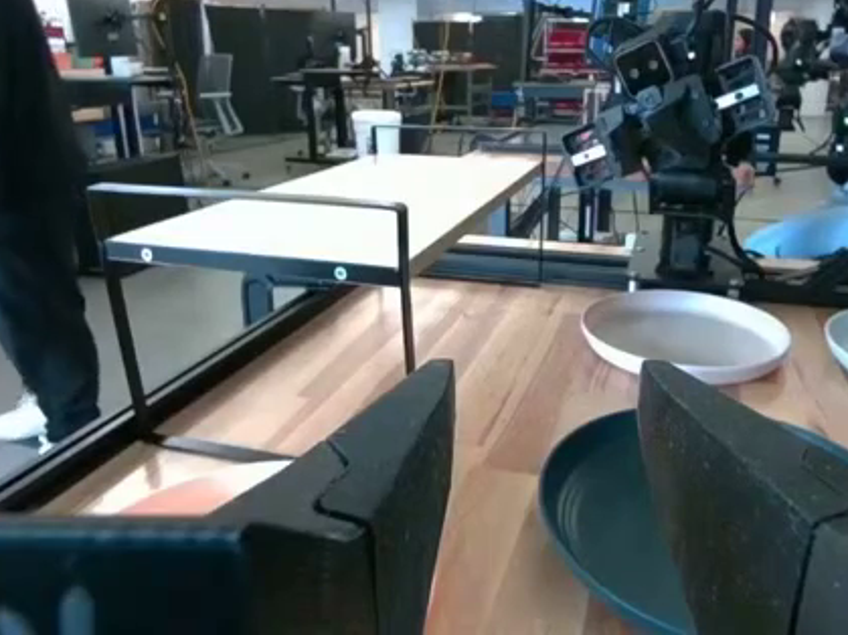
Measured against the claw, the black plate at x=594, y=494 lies right.
